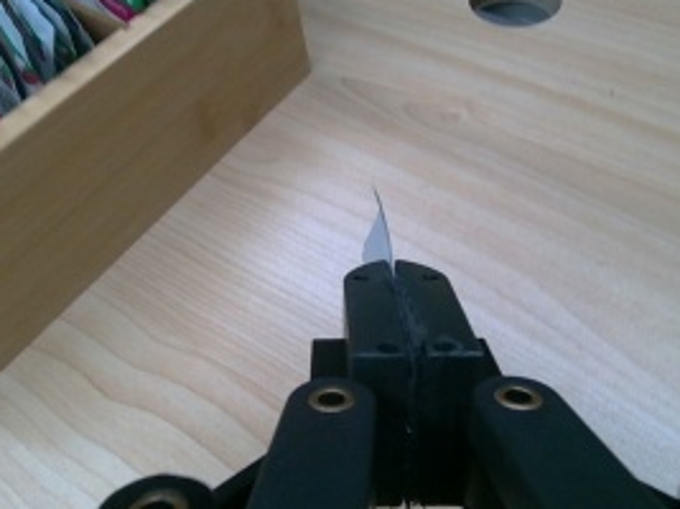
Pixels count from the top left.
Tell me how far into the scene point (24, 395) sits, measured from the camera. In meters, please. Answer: About 0.213 meters from the camera.
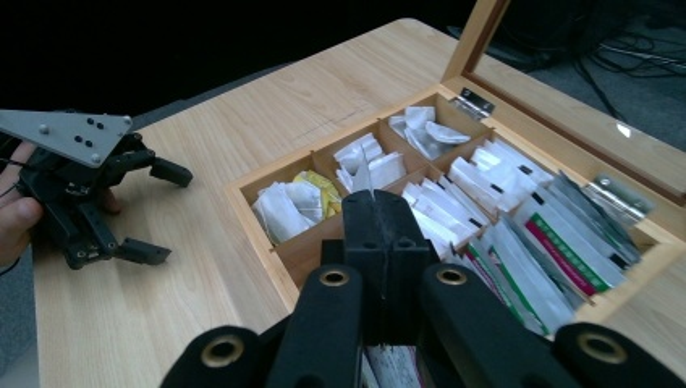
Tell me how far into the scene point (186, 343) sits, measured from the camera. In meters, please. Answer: About 0.281 meters from the camera.
